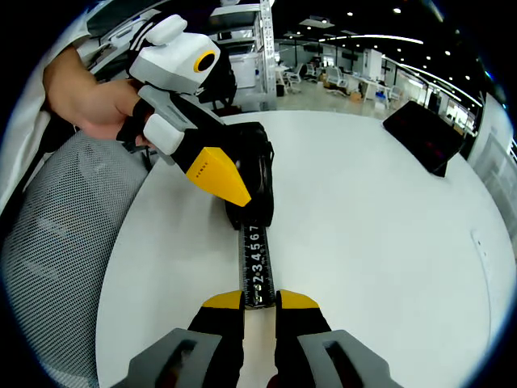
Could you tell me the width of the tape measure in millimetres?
23
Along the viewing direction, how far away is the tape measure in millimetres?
112
